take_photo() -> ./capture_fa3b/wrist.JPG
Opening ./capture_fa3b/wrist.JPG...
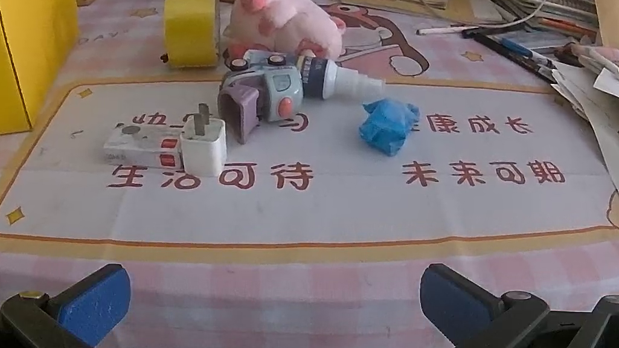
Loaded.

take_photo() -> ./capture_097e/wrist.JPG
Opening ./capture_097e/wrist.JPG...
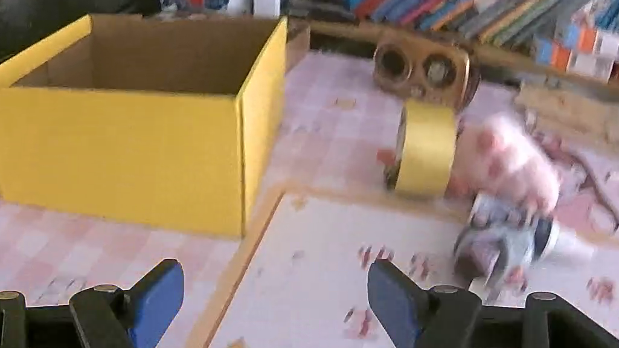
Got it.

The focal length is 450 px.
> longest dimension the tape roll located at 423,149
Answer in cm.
7.9cm
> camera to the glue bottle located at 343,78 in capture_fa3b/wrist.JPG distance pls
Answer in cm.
35.4cm
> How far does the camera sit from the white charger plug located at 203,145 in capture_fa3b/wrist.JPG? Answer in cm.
27.9cm
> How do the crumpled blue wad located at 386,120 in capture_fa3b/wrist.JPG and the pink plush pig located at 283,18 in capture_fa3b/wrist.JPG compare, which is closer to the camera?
The crumpled blue wad
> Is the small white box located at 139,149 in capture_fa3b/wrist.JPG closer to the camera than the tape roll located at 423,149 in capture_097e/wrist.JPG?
Yes
